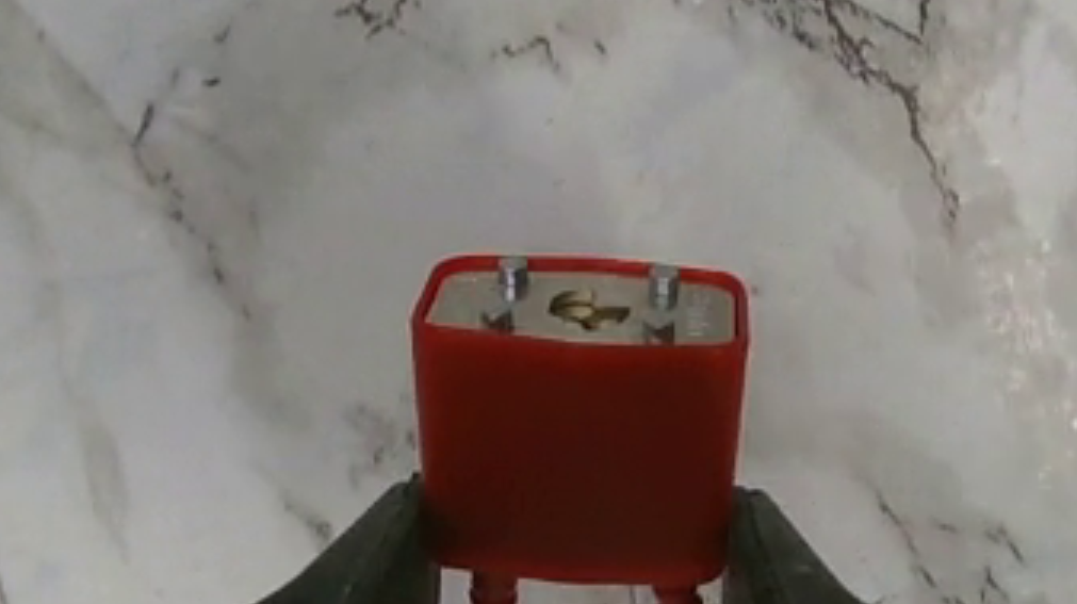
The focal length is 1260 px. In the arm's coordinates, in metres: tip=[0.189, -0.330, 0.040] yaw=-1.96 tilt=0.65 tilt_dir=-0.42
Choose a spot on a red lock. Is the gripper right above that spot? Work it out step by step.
Red lock: pixel (576, 378)
Going straight down, the gripper lands at: (584, 521)
Error right in the picture ~ 0.000 m
Error up in the picture ~ 0.023 m
Picture right, in the arm's axes = (cos(yaw), sin(yaw)) = (cos(-1.96), sin(-1.96)) = (-0.379, -0.925)
Picture up, in the arm's axes = (-sin(yaw), cos(yaw)) = (0.925, -0.379)
Move = error right * picture right + error up * picture up = 0.000 * (-0.379, -0.925) + 0.023 * (0.925, -0.379) = (0.021, -0.009) m
Goal = tip + move = (0.189, -0.330) + (0.021, -0.009) = (0.210, -0.339) m
Distance to move = sqrt(0.021**2 + (-0.009)**2) = 0.023 m
Lined up (within 0.02 m)? 0.023 >= 0.02, so no
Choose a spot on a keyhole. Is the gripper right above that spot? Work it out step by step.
Keyhole: pixel (576, 308)
Going straight down, the gripper lands at: (584, 521)
Error right in the picture ~ 0.000 m
Error up in the picture ~ 0.029 m
Picture right, in the arm's axes = (cos(yaw), sin(yaw)) = (cos(-1.96), sin(-1.96)) = (-0.379, -0.925)
Picture up, in the arm's axes = (-sin(yaw), cos(yaw)) = (0.925, -0.379)
Move = error right * picture right + error up * picture up = 0.000 * (-0.379, -0.925) + 0.029 * (0.925, -0.379) = (0.027, -0.011) m
Goal = tip + move = (0.189, -0.330) + (0.027, -0.011) = (0.216, -0.341) m
Distance to move = sqrt(0.027**2 + (-0.011)**2) = 0.029 m
Lined up (within 0.02 m)? 0.029 >= 0.02, so no
